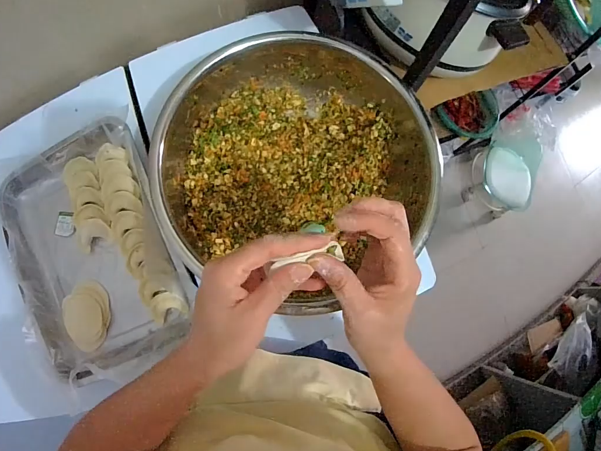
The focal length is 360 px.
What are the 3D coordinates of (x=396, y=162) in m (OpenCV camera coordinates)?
(0.137, -0.088, 0.492)

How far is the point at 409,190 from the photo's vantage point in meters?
0.46

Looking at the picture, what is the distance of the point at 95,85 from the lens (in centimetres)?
52.4

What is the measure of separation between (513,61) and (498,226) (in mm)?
1023

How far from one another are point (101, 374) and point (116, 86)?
0.46 m

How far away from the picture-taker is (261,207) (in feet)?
1.57

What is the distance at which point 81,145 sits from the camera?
0.47 metres

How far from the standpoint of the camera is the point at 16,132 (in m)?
0.47

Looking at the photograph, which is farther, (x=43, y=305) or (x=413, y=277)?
(x=43, y=305)

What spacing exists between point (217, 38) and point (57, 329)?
531 millimetres

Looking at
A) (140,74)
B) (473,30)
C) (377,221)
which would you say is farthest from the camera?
(140,74)

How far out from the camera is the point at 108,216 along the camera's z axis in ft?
1.54

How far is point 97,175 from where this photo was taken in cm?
47.9

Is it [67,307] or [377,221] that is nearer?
[377,221]

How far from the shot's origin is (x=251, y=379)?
0.38 meters

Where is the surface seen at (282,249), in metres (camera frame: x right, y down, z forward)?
(-0.012, 0.016, 0.246)

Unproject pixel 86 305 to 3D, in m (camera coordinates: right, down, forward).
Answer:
(-0.310, 0.122, 0.452)

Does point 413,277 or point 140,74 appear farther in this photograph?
point 140,74

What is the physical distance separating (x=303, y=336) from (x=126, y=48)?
560mm

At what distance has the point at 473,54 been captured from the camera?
457mm

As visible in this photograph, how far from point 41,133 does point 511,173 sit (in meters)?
1.57

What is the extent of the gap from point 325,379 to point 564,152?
2.16 meters

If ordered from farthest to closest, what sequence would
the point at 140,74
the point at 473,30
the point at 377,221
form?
the point at 140,74
the point at 473,30
the point at 377,221
